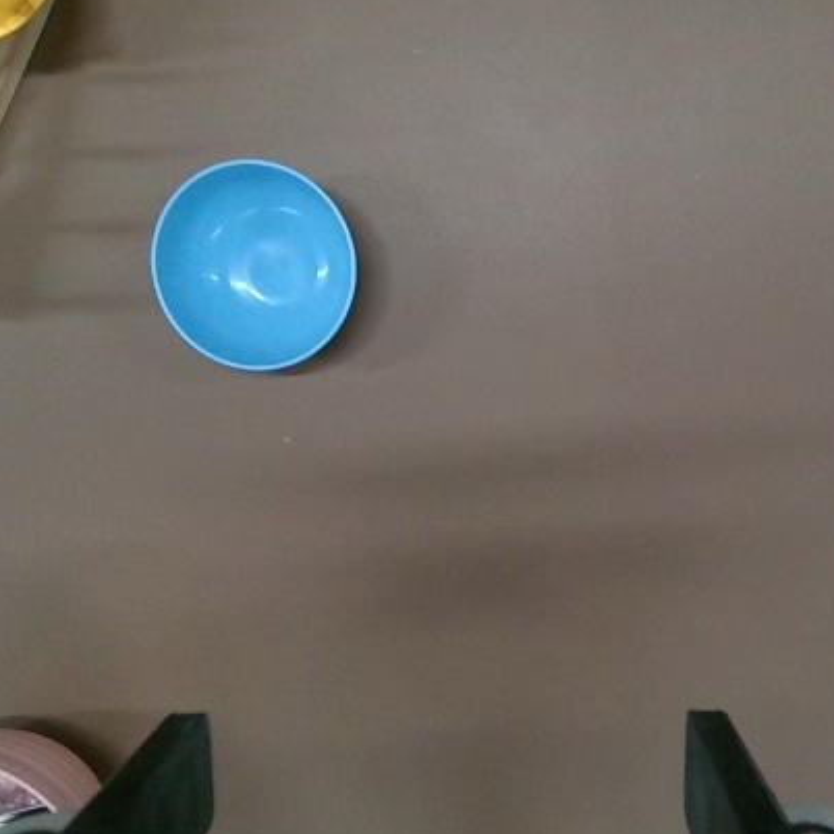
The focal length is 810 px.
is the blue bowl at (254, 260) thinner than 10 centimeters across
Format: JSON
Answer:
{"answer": false}
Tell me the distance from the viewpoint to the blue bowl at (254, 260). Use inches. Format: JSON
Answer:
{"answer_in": 21.9}
